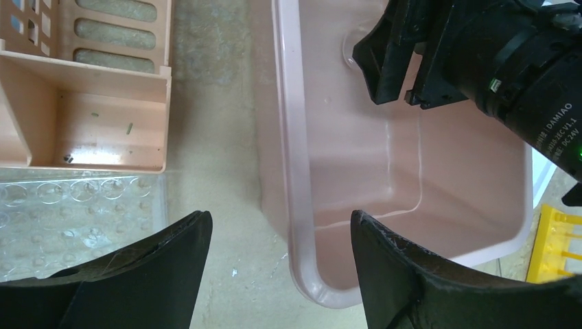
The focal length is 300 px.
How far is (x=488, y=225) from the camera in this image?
0.257m

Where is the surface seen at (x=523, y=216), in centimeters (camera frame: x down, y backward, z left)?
(4.1, -23.8, -18.6)

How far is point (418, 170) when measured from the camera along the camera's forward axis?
1.069ft

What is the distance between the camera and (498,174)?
0.831 feet

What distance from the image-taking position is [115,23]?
0.241 metres

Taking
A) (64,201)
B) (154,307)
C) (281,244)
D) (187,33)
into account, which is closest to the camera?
(154,307)

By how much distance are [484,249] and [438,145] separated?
11.3 cm

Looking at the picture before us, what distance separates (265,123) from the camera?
27.3cm

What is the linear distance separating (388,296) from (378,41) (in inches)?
8.01

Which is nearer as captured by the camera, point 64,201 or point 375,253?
point 375,253

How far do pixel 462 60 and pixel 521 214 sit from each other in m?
0.147

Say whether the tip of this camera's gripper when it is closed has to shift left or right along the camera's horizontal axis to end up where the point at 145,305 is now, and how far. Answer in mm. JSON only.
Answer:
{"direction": "left", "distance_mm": 35}

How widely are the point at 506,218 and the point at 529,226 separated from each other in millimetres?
16

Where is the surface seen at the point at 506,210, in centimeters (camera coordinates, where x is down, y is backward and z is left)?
(3.6, -24.8, -17.9)

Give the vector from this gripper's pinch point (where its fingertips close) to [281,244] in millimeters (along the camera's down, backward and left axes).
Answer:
(56, -162, 7)

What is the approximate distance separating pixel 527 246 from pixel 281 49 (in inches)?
21.73

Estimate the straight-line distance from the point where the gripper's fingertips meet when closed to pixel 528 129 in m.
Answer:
0.135

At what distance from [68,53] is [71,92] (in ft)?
0.098

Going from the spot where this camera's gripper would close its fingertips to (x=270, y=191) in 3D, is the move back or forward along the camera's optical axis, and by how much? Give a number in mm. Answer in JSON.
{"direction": "forward", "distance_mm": 123}

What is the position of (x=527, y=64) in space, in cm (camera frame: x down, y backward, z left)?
(-5.2, -14.7, -11.7)

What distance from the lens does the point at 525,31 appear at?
0.496ft

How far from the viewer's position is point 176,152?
26.6cm

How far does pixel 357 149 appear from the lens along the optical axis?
33.9 centimetres

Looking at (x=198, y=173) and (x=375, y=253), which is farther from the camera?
(x=198, y=173)

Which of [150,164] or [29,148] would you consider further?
[150,164]

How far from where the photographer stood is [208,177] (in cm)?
27.8

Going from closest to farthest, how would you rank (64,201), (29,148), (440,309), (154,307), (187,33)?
1. (440,309)
2. (154,307)
3. (29,148)
4. (64,201)
5. (187,33)
